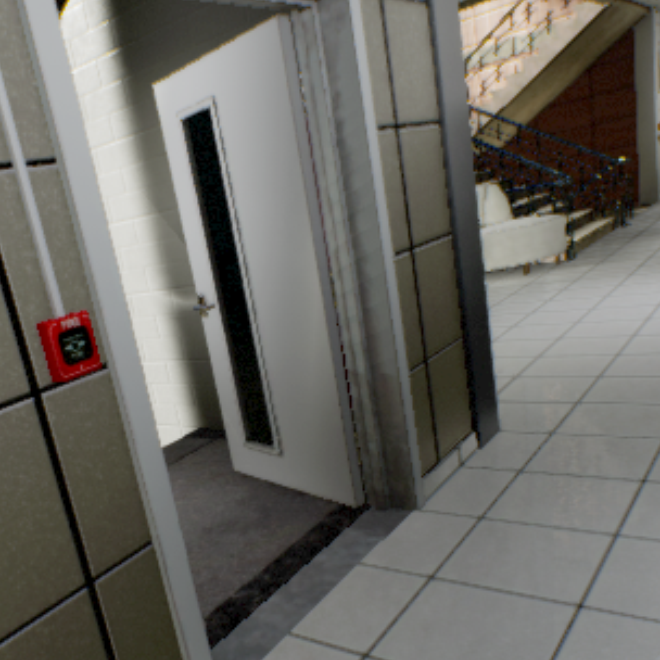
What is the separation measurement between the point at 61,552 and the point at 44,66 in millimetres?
1131

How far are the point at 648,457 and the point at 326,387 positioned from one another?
58.5 inches

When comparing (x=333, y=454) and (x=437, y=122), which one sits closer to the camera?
(x=333, y=454)

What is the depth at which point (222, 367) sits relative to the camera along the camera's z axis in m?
3.72

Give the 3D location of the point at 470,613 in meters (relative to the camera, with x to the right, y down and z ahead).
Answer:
(0.45, 0.95, 2.32)

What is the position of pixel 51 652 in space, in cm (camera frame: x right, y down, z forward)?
(-67, 77, 150)

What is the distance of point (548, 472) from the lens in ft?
11.0

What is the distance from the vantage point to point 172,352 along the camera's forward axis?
189 inches

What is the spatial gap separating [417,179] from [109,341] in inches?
76.0

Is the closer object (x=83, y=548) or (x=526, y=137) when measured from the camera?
(x=83, y=548)

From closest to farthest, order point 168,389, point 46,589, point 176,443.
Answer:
point 46,589 < point 176,443 < point 168,389

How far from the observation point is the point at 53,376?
1.55m

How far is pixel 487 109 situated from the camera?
13.0 m

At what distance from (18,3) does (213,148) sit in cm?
180

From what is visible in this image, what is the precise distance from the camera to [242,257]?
3.33 meters

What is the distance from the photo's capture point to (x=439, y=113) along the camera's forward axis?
3440 millimetres

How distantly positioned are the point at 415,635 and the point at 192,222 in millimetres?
2277

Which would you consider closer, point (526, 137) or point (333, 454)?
point (333, 454)

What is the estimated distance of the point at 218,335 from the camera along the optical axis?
3.67 metres

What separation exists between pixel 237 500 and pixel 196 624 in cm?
161

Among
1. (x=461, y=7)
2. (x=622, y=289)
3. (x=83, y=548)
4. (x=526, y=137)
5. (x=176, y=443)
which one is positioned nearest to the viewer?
(x=83, y=548)

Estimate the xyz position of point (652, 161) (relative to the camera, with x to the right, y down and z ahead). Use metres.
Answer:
(5.73, -2.94, 14.42)

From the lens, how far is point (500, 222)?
9.32m
